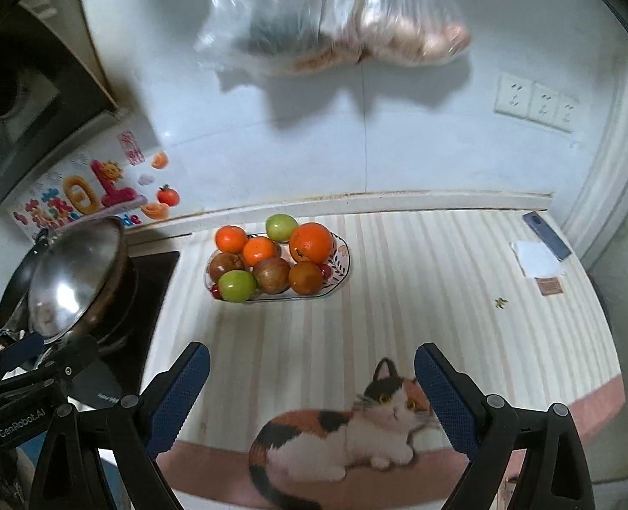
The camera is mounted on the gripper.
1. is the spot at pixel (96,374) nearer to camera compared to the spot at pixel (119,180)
Yes.
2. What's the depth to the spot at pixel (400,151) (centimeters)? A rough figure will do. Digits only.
47
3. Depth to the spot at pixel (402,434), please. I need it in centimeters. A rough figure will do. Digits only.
29
